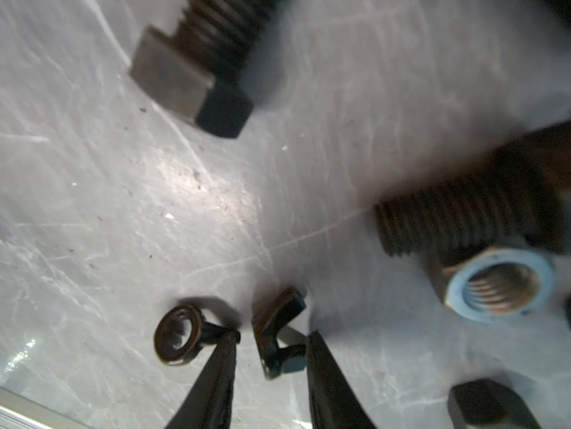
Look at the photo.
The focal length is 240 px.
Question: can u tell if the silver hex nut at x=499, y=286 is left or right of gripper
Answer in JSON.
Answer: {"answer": "right"}

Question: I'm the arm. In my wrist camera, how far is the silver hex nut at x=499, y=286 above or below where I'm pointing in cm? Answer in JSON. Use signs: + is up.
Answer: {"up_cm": 4.1}

